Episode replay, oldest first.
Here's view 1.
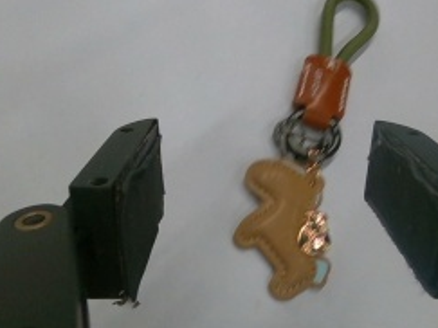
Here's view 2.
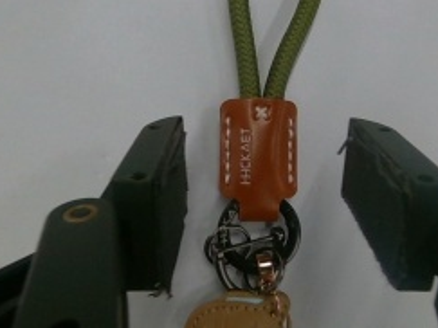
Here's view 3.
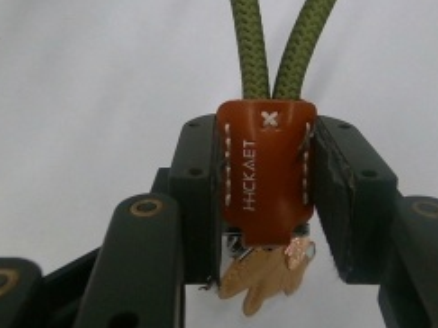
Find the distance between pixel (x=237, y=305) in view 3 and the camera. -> about 17.9 centimetres
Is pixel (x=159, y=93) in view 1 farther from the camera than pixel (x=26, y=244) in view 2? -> yes
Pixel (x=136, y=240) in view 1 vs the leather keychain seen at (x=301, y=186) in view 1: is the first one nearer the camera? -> yes
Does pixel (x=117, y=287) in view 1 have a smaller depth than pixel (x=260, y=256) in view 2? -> yes
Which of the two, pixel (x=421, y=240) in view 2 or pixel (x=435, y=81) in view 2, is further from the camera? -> pixel (x=435, y=81) in view 2
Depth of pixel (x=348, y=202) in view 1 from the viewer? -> about 17.7 centimetres
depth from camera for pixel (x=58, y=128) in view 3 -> about 17.8 centimetres
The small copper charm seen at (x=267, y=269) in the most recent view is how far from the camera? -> about 17.1 centimetres
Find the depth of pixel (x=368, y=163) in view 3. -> about 8.0 centimetres
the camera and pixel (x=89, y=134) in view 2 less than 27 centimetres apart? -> yes
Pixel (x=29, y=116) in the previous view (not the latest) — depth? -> about 12.9 centimetres
